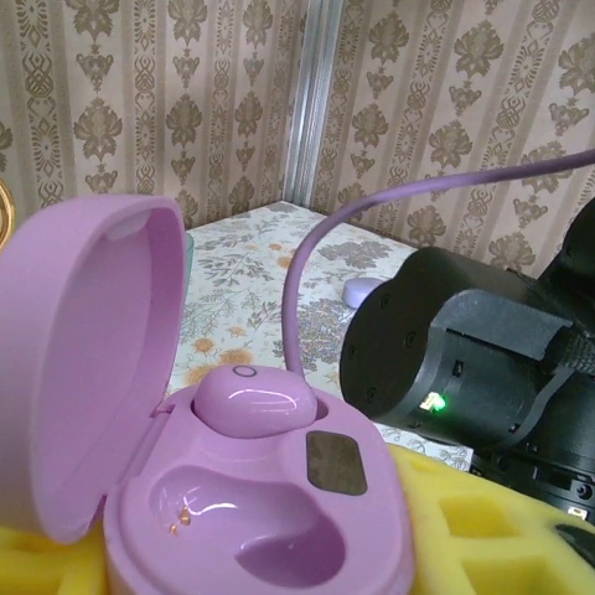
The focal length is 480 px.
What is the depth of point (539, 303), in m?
0.172
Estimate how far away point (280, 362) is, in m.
0.481
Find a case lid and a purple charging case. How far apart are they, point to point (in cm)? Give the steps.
Case lid: pixel (63, 360), depth: about 6.2 cm
Purple charging case: pixel (262, 495), depth: about 6.4 cm
Offset in the image plane: about 3.1 cm
Depth offset = 6.4 - 6.2 = 0.2 cm
Straight-line distance = sqrt(offset in the image plane^2 + depth offset^2) = sqrt(3.1^2 + 0.2^2) = 3.1 cm
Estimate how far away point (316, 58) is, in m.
0.821
